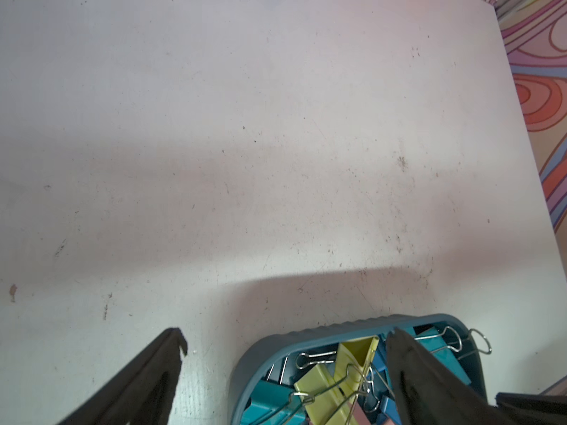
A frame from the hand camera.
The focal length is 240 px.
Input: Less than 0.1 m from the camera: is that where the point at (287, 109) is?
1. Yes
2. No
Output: 2. No
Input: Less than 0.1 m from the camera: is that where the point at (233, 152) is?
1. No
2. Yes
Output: 1. No
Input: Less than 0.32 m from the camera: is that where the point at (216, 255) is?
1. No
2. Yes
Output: 2. Yes
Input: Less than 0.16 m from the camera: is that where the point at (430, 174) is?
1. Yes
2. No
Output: 2. No
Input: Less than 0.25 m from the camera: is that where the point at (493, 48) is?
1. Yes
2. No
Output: 2. No
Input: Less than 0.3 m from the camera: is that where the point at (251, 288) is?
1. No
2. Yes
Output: 2. Yes
